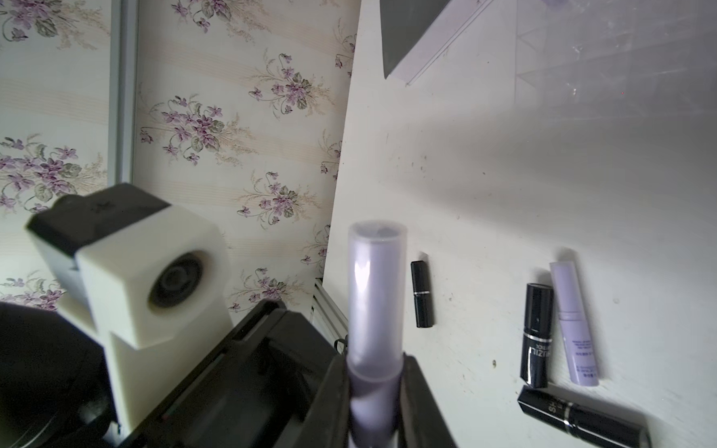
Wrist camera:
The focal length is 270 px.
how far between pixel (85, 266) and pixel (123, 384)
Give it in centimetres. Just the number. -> 5.2
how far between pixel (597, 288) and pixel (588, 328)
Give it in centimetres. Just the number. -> 2.9
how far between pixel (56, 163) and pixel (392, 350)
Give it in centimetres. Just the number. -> 63.8
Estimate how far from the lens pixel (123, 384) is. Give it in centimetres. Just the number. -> 10.4
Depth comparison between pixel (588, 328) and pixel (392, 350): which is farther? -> pixel (588, 328)
